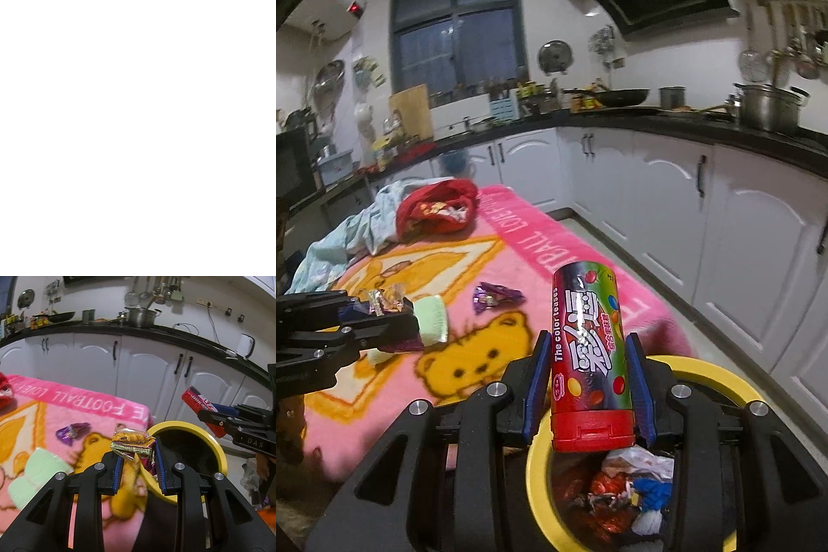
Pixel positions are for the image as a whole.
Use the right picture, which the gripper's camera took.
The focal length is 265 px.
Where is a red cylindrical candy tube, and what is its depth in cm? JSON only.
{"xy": [589, 358], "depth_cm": 10.2}
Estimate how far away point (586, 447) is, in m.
0.082
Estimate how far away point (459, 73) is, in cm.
148.8
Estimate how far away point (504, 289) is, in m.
0.335
